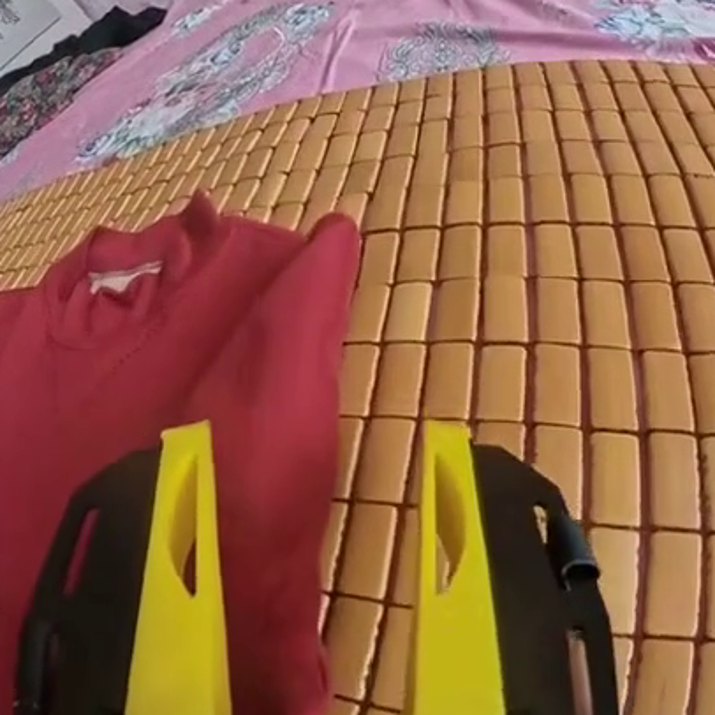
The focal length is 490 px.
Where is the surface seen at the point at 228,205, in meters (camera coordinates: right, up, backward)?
(-0.098, 0.120, -0.368)

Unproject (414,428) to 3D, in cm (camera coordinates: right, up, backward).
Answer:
(2.6, -3.1, -21.8)

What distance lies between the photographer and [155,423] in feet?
0.869

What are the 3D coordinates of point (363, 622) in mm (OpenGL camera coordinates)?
(4, -104, -177)

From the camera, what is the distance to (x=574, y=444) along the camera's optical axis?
0.192 meters

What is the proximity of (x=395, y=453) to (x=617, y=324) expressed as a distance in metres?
0.121

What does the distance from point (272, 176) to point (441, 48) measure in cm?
22.6

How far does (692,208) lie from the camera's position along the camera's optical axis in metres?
0.242

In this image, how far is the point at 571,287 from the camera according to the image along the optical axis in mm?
235

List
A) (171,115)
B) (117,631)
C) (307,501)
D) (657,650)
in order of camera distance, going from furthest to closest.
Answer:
(171,115), (307,501), (657,650), (117,631)

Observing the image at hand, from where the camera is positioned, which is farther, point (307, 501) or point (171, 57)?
point (171, 57)

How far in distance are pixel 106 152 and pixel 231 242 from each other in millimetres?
396

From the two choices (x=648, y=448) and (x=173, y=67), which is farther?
(x=173, y=67)

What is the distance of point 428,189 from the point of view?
0.303 m

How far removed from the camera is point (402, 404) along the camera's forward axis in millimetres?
227

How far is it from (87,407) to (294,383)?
161 millimetres

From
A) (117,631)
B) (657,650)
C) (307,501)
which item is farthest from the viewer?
(307,501)

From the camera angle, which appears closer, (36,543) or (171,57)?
(36,543)

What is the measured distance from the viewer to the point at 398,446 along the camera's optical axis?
0.215 m

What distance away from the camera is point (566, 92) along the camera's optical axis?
0.330 metres

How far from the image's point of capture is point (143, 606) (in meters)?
0.066

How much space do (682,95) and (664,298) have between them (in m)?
0.207

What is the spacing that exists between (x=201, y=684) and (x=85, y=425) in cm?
27.3
